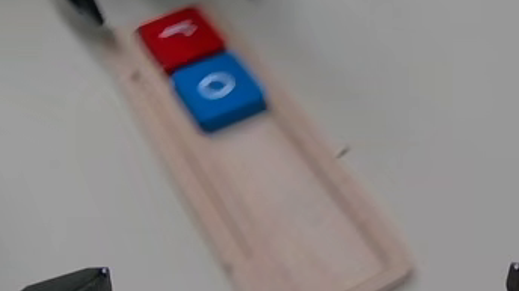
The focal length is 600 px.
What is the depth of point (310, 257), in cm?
21.7
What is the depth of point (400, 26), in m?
0.281
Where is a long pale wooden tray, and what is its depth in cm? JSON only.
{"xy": [305, 245], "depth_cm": 22.0}
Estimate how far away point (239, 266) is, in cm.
21.4
